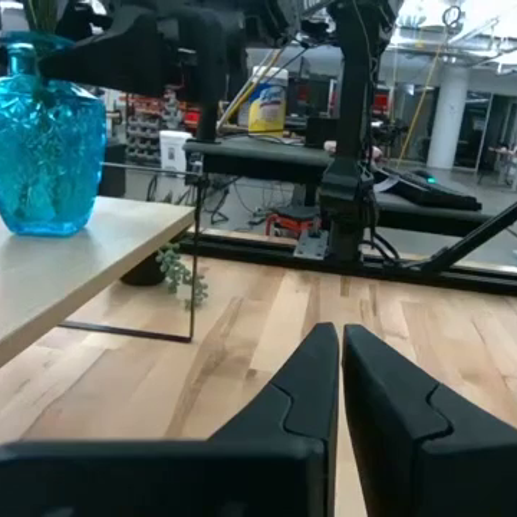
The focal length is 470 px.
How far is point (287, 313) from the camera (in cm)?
58.4
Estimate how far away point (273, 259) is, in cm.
74.9
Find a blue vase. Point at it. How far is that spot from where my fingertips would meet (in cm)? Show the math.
Where the fingertips would meet: at (341, 343), depth ~ 11.0 cm
Blue vase: at (38, 117), depth ~ 28.9 cm
Ahead = object depth - fingertip depth = 28.9 - 11.0 = 17.9 cm
Right of the fingertips ~ -17.3 cm
Down from the fingertips ~ -11.0 cm
Straight-line distance = sqrt(ahead**2 + right**2 + down**2) = sqrt(17.9**2 + (-17.3)**2 + (-11.0)**2) = 27.2 cm
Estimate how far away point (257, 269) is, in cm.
71.7
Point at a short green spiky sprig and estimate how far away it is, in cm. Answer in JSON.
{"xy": [174, 270], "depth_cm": 60.7}
